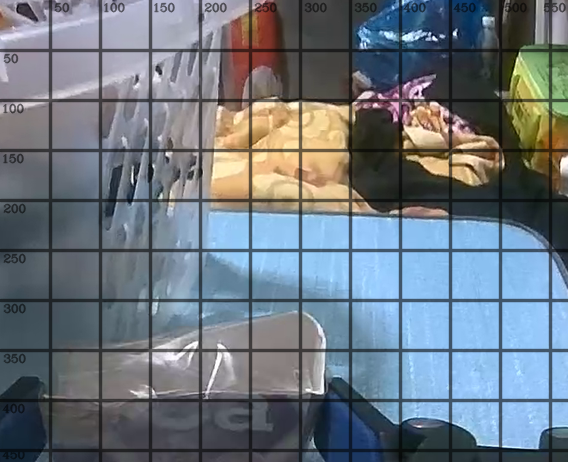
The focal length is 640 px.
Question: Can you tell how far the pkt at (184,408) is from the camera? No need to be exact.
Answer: Looks like 0.13m.

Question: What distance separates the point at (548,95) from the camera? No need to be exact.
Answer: Looks like 0.98m.

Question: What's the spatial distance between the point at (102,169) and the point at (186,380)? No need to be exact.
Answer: It comes to 0.06m.

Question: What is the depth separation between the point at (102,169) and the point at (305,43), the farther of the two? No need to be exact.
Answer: 2.42m behind.

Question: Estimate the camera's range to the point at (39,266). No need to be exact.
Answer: 0.16m, roughly.

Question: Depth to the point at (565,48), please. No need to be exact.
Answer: Around 1.12m.

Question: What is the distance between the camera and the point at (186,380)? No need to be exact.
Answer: 0.13m or so.

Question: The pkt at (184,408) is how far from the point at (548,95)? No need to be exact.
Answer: It's about 1.00m.

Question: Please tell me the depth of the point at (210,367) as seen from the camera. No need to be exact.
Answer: 0.13m, roughly.

